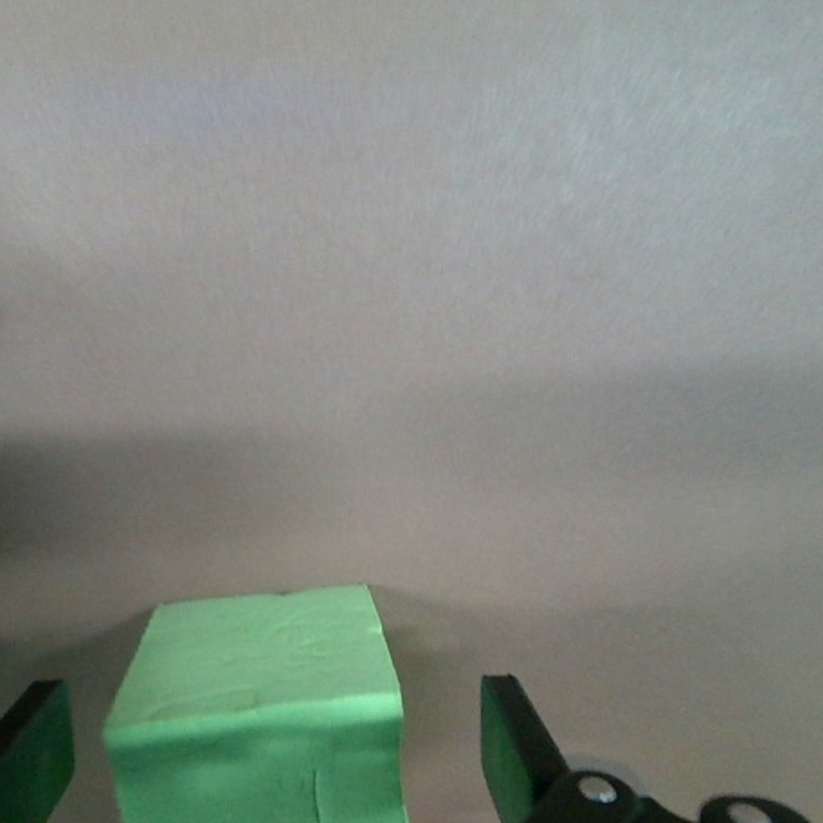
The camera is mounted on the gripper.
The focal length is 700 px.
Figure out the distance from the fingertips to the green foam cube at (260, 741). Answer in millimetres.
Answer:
34
